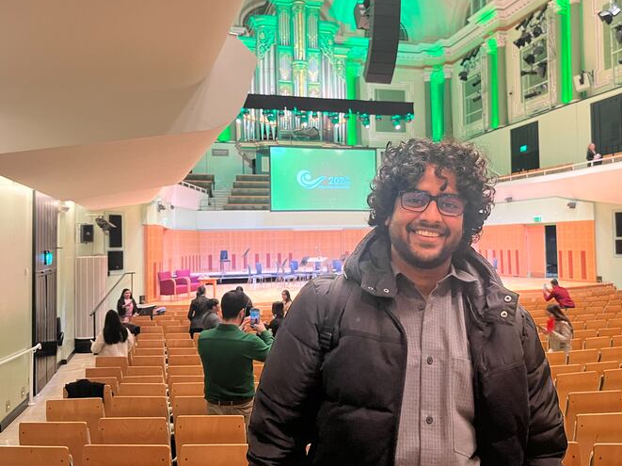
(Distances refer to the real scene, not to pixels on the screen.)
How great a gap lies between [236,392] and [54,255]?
6223 millimetres

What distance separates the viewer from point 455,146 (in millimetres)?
1374

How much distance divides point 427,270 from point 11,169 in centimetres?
440

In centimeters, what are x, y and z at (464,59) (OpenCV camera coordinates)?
(665, -750, 2263)

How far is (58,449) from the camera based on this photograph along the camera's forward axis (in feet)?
9.35

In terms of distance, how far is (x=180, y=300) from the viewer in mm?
14458

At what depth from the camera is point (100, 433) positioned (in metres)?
3.43

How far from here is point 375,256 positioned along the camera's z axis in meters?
1.36

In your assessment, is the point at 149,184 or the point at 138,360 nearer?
the point at 138,360

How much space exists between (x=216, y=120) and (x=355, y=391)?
3250 mm

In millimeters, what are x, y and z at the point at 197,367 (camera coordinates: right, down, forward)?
(-1147, 1358, 5488)

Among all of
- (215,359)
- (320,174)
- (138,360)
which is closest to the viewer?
(215,359)

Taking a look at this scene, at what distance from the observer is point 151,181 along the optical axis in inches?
287

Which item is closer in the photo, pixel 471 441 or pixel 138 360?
pixel 471 441

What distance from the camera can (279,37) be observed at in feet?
72.4

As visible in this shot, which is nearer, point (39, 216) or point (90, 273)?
point (39, 216)

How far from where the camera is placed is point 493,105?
2076 cm

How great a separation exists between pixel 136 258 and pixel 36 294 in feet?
19.2

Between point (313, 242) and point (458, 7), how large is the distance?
12.4 meters

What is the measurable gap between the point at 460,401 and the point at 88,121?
11.6 ft

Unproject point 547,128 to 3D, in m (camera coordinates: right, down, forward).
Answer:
(8.11, -3.58, 17.90)

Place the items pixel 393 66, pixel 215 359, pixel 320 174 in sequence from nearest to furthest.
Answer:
pixel 215 359 < pixel 393 66 < pixel 320 174

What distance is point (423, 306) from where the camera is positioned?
51.7 inches
